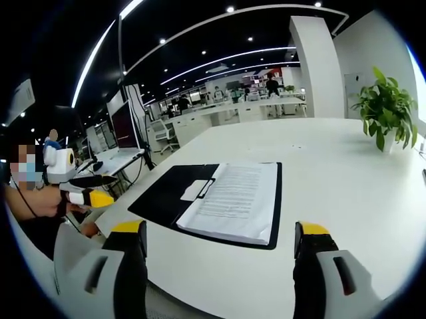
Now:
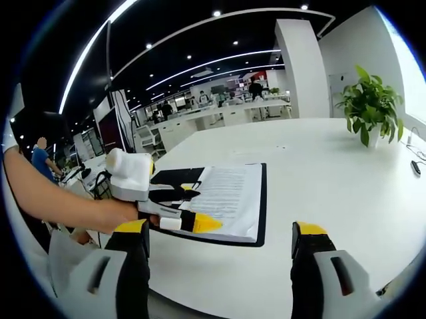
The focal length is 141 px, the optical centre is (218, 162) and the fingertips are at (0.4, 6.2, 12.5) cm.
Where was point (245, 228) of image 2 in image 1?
[259, 230]
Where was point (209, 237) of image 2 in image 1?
[221, 237]
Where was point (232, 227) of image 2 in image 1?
[245, 228]
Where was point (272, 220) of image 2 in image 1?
[286, 224]
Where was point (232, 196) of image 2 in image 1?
[246, 195]
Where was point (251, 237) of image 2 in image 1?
[264, 240]
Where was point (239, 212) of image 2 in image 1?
[252, 212]
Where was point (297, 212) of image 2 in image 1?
[309, 213]
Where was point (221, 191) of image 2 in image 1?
[236, 190]
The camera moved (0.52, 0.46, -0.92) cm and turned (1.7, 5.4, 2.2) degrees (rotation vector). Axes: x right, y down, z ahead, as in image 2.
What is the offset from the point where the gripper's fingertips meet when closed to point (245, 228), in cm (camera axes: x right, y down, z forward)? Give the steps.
Same point in image 1: (259, 230)
Lens distortion: too large to triangulate
Depth by eye ≈ 25.4 cm
Right of the camera ≈ 5.4 cm
Down from the camera ≈ 13.1 cm
From the fingertips = (right, down, depth) - fingertips = (5.4, 13.1, 25.4) - (0.4, 6.2, 12.5) = (5.0, 6.9, 12.9) cm
Between the fingers? no
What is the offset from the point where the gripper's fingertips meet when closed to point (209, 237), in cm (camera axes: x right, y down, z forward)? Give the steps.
Same point in image 1: (221, 237)
Lens distortion: small
With the camera's turn undone = (221, 237) rotated by (-1.7, -5.4, -2.2) degrees = (211, 243)
Parallax in y = 243 - 237 = 6 px, too small to triangulate
Depth by eye ≈ 26.4 cm
Right of the camera ≈ -1.9 cm
Down from the camera ≈ 15.7 cm
From the fingertips = (right, down, depth) - fingertips = (-1.9, 15.7, 26.4) - (0.4, 6.2, 12.5) = (-2.3, 9.5, 13.9) cm
Between the fingers? no
